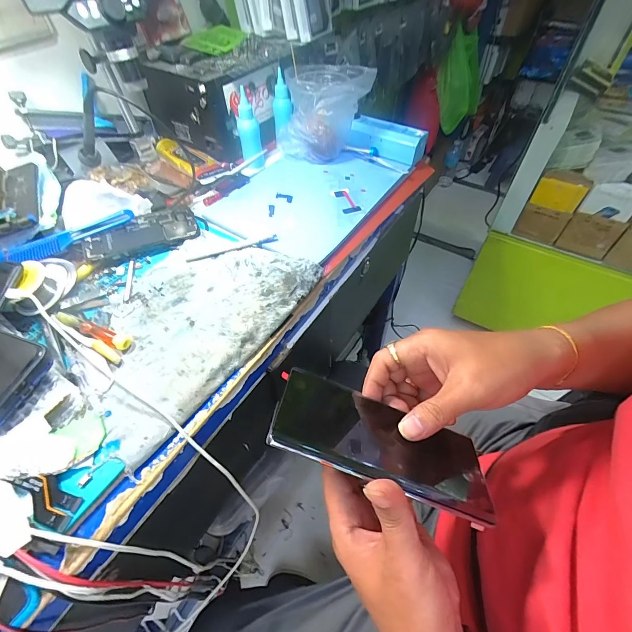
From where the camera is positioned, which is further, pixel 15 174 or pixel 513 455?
pixel 15 174

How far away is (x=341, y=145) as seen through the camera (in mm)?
588

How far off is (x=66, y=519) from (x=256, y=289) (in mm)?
270

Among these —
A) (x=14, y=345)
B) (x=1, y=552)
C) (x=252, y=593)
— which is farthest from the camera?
(x=252, y=593)

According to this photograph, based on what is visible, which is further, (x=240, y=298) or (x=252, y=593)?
(x=252, y=593)

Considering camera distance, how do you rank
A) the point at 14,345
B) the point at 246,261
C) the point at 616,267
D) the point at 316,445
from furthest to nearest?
the point at 616,267 > the point at 246,261 > the point at 14,345 > the point at 316,445

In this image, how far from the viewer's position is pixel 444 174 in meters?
2.040

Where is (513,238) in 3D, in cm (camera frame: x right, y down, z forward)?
(59.9, -23.5, 101.3)

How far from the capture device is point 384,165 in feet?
1.915

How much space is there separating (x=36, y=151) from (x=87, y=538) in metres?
0.569

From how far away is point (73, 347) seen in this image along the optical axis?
352 mm

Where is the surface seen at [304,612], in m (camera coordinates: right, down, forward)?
(-0.014, 0.376, 0.424)

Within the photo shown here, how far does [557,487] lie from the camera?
0.275 m

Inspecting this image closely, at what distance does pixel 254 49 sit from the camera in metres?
0.541

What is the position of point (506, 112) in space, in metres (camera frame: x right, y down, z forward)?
(1.306, -1.391, 2.286)

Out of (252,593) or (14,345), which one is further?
(252,593)

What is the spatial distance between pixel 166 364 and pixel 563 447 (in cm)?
39.4

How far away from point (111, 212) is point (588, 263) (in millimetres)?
1167

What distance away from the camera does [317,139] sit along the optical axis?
0.537 m

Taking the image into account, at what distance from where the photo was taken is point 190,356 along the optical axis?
352 mm

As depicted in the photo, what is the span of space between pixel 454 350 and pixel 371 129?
48.3 cm

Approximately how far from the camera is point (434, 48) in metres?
1.394

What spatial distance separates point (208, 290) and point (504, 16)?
2.741 m
